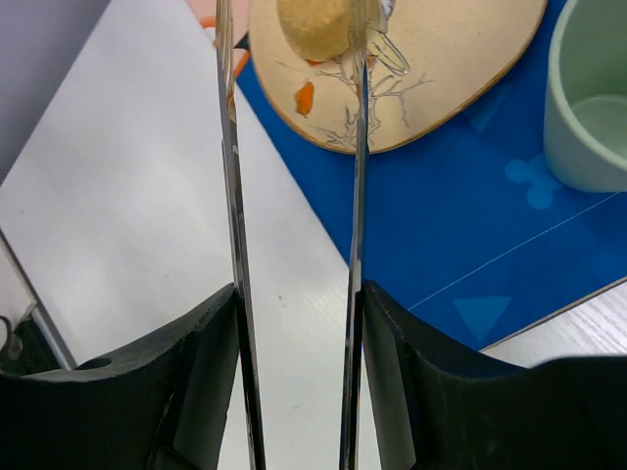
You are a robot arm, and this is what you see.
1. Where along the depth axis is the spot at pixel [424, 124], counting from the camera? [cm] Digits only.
24.6
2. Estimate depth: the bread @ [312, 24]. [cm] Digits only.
25.4
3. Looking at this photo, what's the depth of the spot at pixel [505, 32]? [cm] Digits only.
22.8
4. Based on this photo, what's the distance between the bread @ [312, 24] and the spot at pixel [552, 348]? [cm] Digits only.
25.7
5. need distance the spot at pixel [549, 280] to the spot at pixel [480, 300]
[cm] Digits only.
4.1
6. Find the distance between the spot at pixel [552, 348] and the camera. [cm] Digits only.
23.8
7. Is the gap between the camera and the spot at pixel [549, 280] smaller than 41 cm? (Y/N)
Y
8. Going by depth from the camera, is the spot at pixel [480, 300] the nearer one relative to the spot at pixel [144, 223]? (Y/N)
Y
